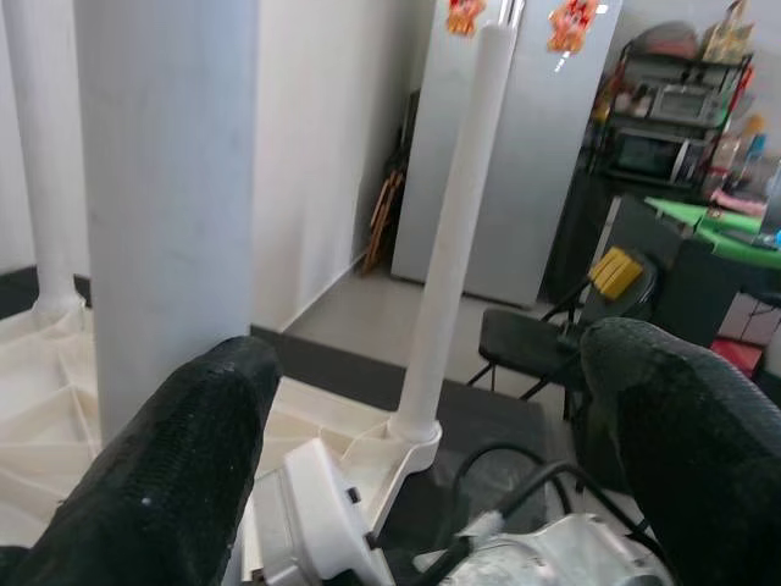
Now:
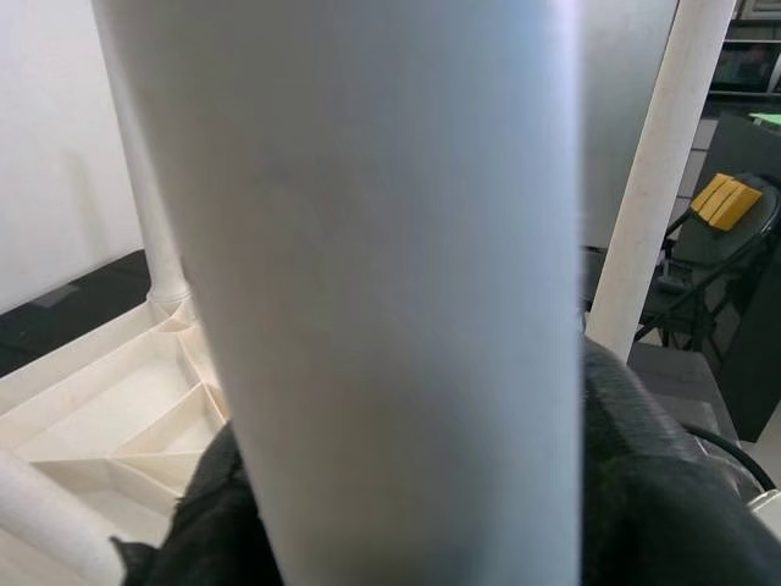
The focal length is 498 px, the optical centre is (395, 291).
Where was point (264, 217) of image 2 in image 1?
out of view
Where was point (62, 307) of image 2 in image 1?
out of view
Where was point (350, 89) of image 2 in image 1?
out of view
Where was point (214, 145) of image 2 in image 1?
out of view
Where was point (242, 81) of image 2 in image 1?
out of view
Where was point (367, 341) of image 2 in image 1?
out of view
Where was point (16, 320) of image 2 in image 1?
out of view
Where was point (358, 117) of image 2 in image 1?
out of view
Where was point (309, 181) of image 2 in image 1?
out of view
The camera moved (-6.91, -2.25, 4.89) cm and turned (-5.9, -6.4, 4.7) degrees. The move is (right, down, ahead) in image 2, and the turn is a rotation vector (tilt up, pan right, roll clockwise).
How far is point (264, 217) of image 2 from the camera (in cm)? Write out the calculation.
Same point in image 1: out of view, so can't triangulate
Depth by eye ≈ 5.9 cm
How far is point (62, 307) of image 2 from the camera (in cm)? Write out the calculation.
Same point in image 1: out of view, so can't triangulate
Depth by eye ≈ 64.2 cm
